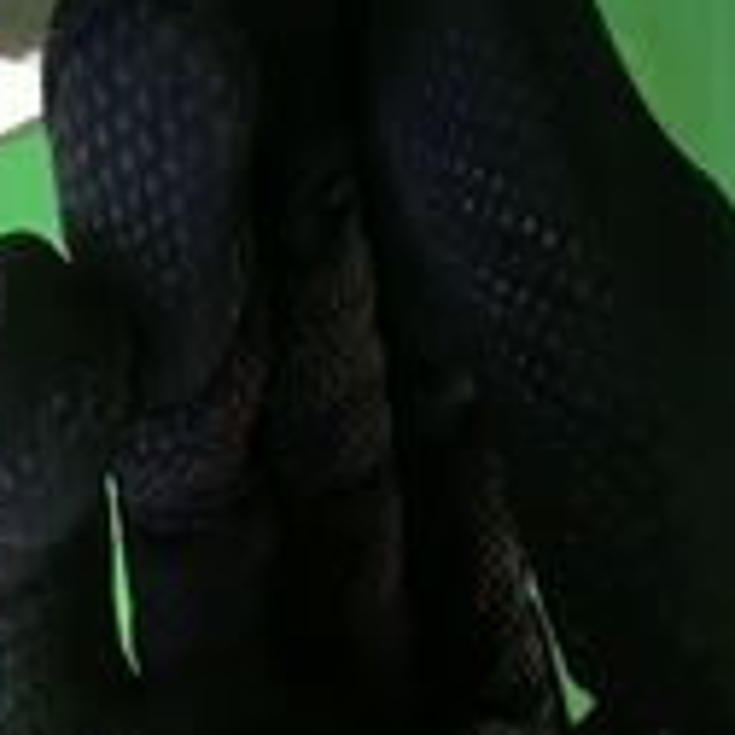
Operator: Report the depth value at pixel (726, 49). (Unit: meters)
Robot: 1.317 meters or so.
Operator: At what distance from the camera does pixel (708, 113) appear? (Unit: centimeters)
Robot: Roughly 133.9 centimeters.
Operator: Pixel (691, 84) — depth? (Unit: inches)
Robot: 52.4 inches or so.
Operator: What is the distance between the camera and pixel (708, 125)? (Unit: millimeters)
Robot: About 1342 millimeters.
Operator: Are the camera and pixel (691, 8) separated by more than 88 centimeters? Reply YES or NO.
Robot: YES
